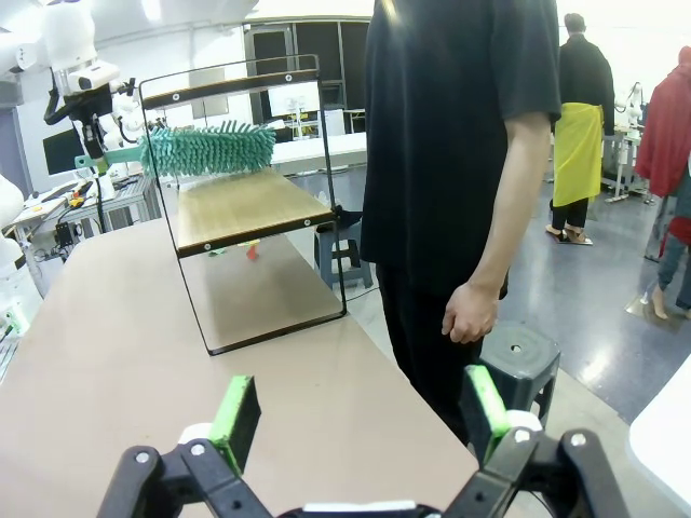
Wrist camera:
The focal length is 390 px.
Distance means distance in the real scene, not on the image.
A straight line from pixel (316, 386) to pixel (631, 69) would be 666 centimeters long.
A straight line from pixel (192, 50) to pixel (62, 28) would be 639 centimeters long.
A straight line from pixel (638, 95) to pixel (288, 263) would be 515 centimeters long.
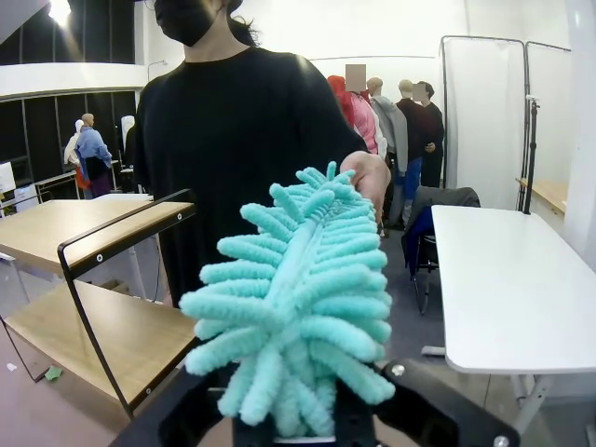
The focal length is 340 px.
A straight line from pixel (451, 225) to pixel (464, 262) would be 35 centimeters long.
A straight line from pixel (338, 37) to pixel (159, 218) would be 587 centimeters long.
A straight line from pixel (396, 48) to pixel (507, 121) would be 283 centimeters long.
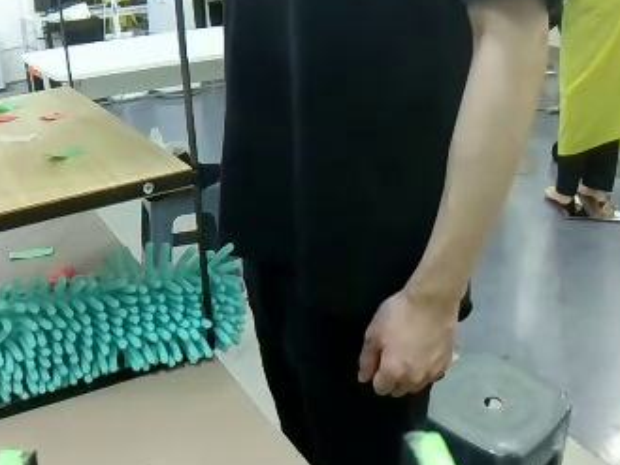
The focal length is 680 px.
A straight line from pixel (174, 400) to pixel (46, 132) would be 29 centimeters long.
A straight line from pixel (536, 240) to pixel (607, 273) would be 39 centimeters long.
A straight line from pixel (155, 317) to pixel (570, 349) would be 195 centimeters long.
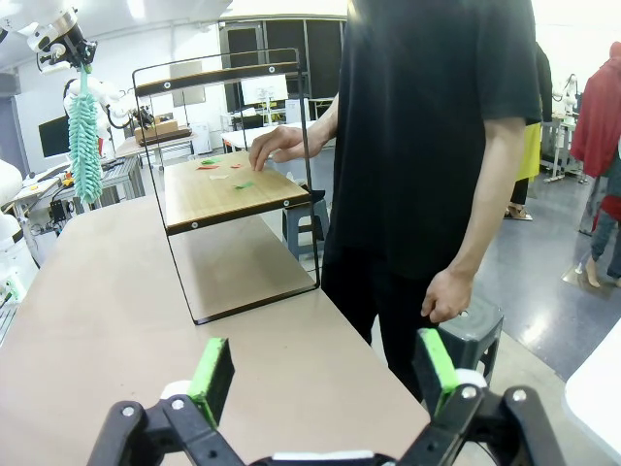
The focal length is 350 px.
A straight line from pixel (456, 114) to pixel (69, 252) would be 94 centimeters long.
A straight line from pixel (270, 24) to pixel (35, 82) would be 504 centimeters long.
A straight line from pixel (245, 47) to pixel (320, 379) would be 763 centimeters long.
